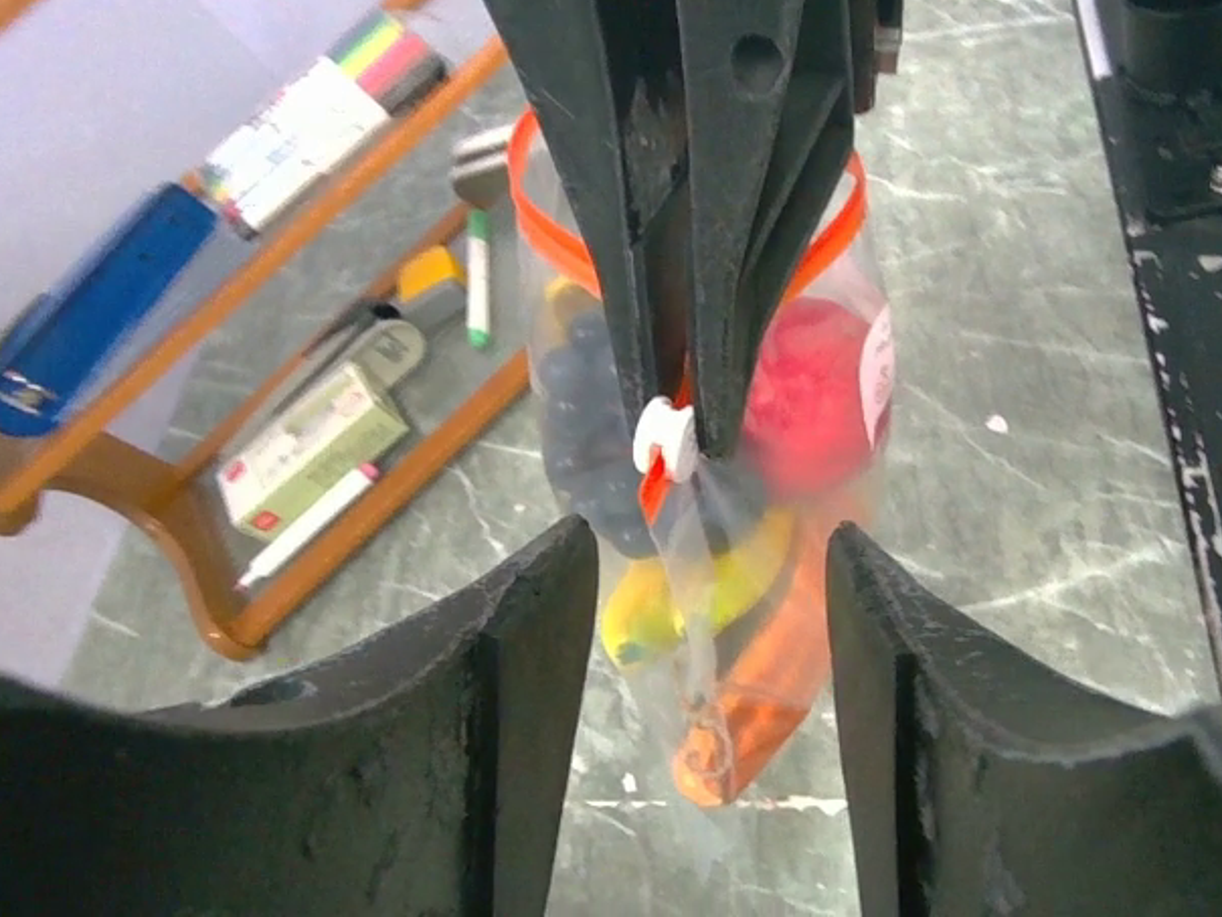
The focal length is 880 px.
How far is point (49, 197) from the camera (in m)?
0.634
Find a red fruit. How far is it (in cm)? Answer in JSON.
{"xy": [802, 430], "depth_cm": 20.2}
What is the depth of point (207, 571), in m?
0.543
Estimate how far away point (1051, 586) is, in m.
0.377
